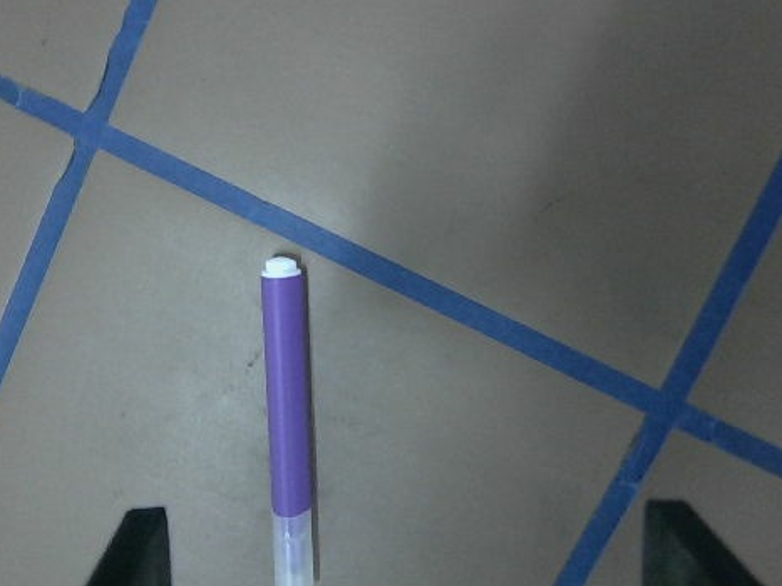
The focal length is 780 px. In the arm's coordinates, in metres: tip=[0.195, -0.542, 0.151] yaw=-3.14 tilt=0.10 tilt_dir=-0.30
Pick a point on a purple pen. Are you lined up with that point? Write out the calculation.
Purple pen: pixel (282, 277)
Where the gripper would land: (412, 361)
Offset right in the image ≈ -0.048 m
Offset up in the image ≈ 0.035 m
Image right, in the arm's axes = (cos(yaw), sin(yaw)) = (cos(-3.14), sin(-3.14)) = (-1.000, -0.002)
Image up, in the arm's axes = (-sin(yaw), cos(yaw)) = (0.002, -1.000)
Move = offset right × image right + offset up × image up = -0.048 × (-1.000, -0.002) + 0.035 × (0.002, -1.000) = (0.048, -0.035) m
Target = tip + move = (0.195, -0.542) + (0.048, -0.035) = (0.243, -0.577) m
Length of the move = √(0.048² + (-0.035)²) = 0.059 m
Lined up (within 0.02 m)? 0.059 ≥ 0.02, so no
